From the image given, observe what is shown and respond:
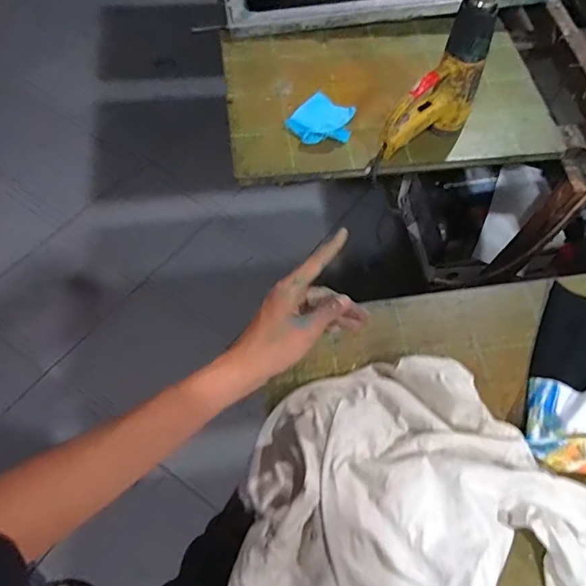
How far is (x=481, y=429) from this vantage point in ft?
1.813

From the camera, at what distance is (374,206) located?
180.3cm

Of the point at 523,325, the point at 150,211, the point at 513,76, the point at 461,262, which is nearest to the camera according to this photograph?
the point at 523,325

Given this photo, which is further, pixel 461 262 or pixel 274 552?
pixel 461 262

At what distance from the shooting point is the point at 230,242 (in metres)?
1.920

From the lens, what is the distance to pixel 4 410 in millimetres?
1554

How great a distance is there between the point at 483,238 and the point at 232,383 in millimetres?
979

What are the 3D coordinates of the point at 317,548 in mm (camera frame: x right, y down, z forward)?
(27, 259, 492)

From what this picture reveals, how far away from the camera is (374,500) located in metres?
0.502

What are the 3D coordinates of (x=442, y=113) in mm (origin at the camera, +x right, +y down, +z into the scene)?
(250, -296, 800)

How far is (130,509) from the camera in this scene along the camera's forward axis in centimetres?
143.8

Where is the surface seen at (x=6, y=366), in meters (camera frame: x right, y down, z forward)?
(-0.866, 0.229, 1.601)

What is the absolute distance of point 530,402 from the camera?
0.600 metres

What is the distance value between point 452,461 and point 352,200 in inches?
55.11

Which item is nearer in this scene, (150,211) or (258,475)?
(258,475)

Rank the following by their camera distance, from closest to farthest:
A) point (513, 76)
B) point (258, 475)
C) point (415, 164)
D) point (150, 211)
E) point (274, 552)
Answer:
point (274, 552), point (258, 475), point (415, 164), point (513, 76), point (150, 211)

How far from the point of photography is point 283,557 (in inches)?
19.41

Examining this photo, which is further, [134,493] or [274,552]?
[134,493]

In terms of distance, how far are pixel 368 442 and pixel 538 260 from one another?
3.642 feet

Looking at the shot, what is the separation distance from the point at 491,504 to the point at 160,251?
1.625 meters

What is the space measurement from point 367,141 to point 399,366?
1.467 ft

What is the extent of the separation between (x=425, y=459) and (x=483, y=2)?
0.615 m

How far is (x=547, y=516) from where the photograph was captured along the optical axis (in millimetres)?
524
